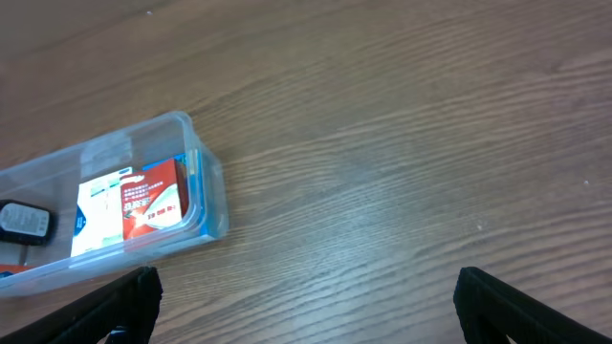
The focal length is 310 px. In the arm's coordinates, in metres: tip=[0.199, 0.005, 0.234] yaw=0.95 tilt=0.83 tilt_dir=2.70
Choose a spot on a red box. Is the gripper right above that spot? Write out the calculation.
Red box: pixel (154, 187)
Spot straight below the gripper: (350, 292)
Gap right in the picture: about -0.206 m
Gap up in the picture: about 0.106 m
Picture right, in the arm's axes = (cos(yaw), sin(yaw)) = (cos(0.95), sin(0.95)) = (0.582, 0.813)
Picture up, in the arm's axes = (-sin(yaw), cos(yaw)) = (-0.813, 0.582)
Move = gap right * picture right + gap up * picture up = -0.206 * (0.582, 0.813) + 0.106 * (-0.813, 0.582) = (-0.206, -0.106) m
Target = tip + move = (0.199, 0.005) + (-0.206, -0.106) = (-0.007, -0.101) m
Length of the move = sqrt((-0.206)^2 + (-0.106)^2) = 0.232 m
Lined up (within 0.02 m)? 0.232 >= 0.02, so no
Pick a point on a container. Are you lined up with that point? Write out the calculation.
Container: pixel (39, 182)
Spot straight below the gripper: (350, 292)
Gap right in the picture: about -0.375 m
Gap up in the picture: about 0.123 m
Picture right, in the arm's axes = (cos(yaw), sin(yaw)) = (cos(0.95), sin(0.95)) = (0.582, 0.813)
Picture up, in the arm's axes = (-sin(yaw), cos(yaw)) = (-0.813, 0.582)
Move = gap right * picture right + gap up * picture up = -0.375 * (0.582, 0.813) + 0.123 * (-0.813, 0.582) = (-0.318, -0.233) m
Target = tip + move = (0.199, 0.005) + (-0.318, -0.233) = (-0.119, -0.228) m
Length of the move = sqrt((-0.318)^2 + (-0.233)^2) = 0.394 m
Lined up (within 0.02 m)? 0.394 >= 0.02, so no
